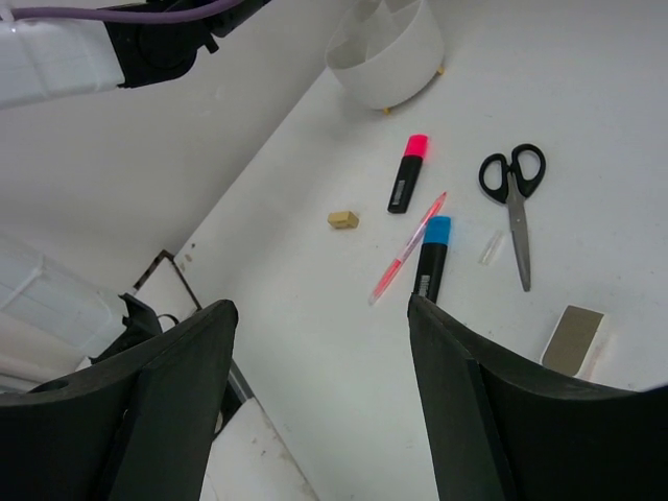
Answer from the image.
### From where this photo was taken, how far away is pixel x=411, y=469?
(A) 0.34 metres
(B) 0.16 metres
(A) 0.34 metres

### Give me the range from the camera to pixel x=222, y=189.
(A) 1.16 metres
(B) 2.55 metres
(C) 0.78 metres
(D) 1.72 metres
(C) 0.78 metres

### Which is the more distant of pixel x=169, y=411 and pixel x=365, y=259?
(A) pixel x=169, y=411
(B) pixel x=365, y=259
(B) pixel x=365, y=259

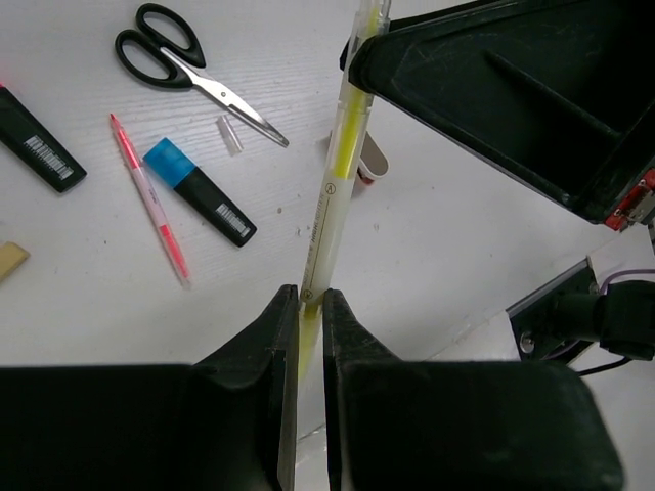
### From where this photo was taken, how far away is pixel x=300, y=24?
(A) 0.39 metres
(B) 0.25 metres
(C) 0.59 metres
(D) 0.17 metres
(A) 0.39 metres

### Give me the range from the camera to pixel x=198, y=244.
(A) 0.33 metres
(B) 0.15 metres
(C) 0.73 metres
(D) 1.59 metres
(A) 0.33 metres

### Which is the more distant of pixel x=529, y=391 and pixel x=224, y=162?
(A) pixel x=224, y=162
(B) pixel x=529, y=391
(A) pixel x=224, y=162

